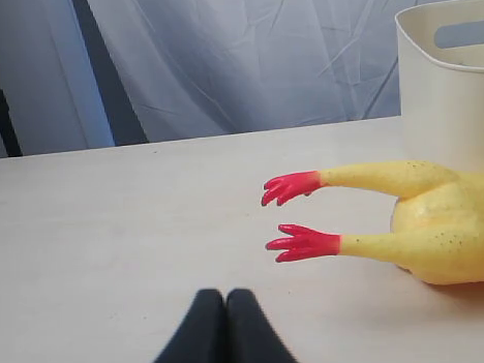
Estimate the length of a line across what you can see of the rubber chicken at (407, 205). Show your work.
Physical size ≈ 8.0 cm
Opposite edges: (407, 161), (407, 270)
Size in the image = 270 - 161 = 109 px
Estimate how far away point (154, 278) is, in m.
0.45
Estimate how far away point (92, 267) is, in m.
0.48
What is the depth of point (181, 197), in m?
0.57
